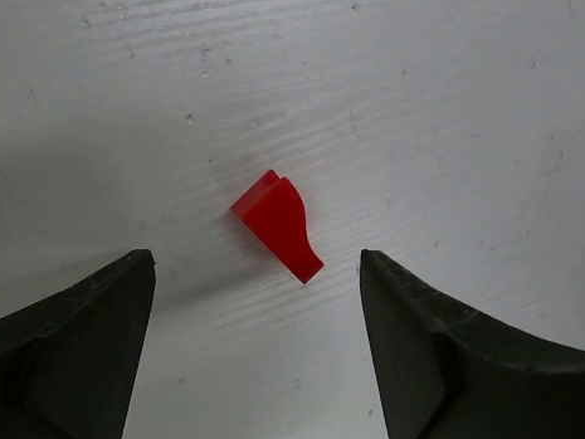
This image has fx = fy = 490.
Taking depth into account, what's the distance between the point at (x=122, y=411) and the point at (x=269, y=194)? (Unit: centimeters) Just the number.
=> 7.1
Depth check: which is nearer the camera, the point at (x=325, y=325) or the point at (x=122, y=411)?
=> point at (x=122, y=411)
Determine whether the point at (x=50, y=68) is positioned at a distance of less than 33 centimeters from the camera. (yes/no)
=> yes
